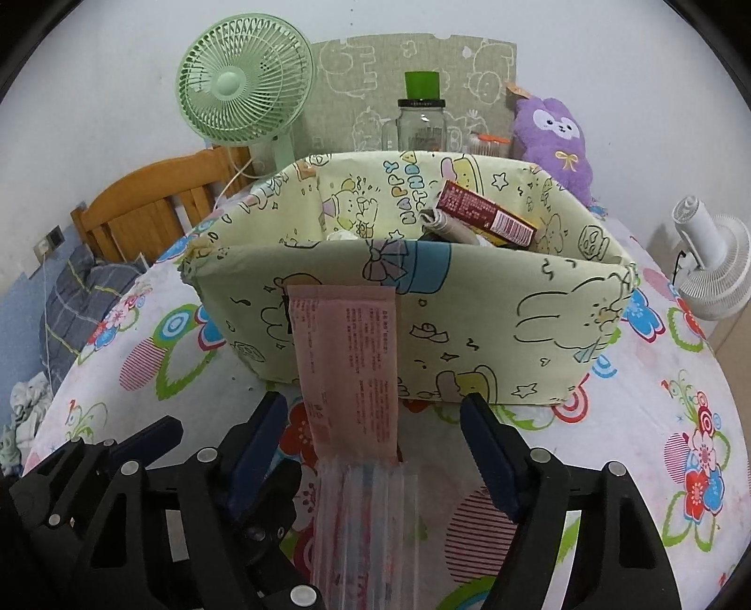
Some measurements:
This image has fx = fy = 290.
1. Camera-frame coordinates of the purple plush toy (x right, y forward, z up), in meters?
[0.280, 0.330, 0.311]
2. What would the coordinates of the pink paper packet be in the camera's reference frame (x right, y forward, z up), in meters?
[-0.011, 0.104, -0.002]
